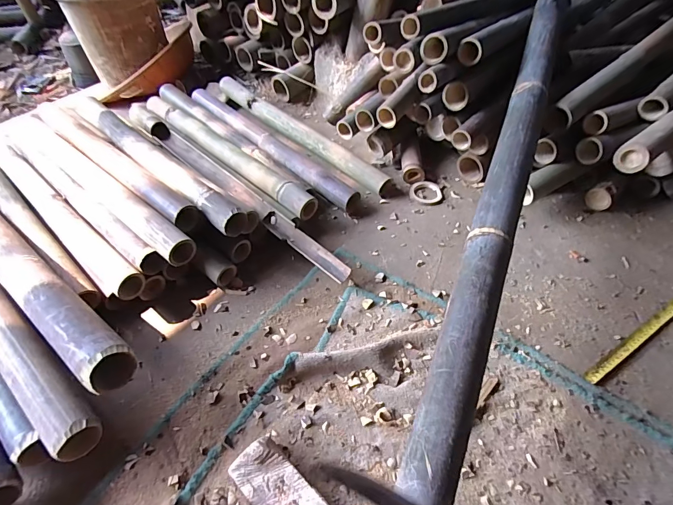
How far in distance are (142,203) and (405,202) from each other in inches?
22.45

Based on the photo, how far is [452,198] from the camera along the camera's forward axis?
916 millimetres

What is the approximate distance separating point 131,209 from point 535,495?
81.1 centimetres

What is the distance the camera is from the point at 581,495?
0.52m

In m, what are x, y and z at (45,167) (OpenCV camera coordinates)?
(-0.673, -0.194, 0.866)

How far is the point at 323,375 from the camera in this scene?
24.89 inches

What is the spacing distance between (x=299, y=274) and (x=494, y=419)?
43.2 centimetres

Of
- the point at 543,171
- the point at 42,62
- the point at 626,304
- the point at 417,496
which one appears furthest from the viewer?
the point at 42,62

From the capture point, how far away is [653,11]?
1.26 metres

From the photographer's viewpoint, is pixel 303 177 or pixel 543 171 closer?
pixel 543 171

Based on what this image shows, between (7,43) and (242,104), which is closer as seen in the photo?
(242,104)

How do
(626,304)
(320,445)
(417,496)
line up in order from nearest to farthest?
1. (417,496)
2. (320,445)
3. (626,304)

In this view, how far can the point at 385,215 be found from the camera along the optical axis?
2.907 ft

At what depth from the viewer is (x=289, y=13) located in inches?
42.57

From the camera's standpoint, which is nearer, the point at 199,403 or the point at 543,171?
the point at 199,403

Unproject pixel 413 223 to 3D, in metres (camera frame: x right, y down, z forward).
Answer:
(0.173, -0.066, 0.871)

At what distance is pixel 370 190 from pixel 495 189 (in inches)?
14.25

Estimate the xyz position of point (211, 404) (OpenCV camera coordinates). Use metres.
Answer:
(-0.205, 0.250, 0.608)

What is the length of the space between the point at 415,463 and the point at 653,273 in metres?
0.67

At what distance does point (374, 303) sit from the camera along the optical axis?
2.372 ft

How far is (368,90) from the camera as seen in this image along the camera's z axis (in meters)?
1.05

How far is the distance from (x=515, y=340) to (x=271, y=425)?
44.1cm

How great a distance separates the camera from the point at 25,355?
524 millimetres
